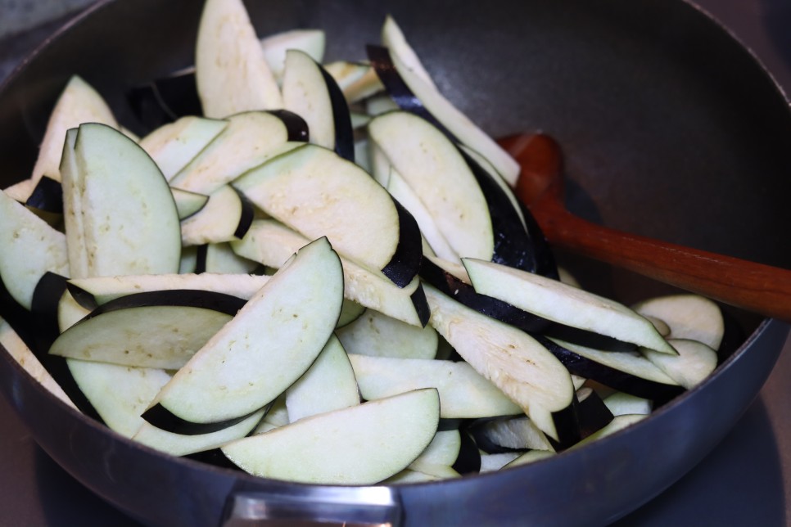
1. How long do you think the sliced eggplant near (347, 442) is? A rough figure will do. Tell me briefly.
It's about 69 millimeters long.
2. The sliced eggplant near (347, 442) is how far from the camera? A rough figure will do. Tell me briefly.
384 millimeters or so.
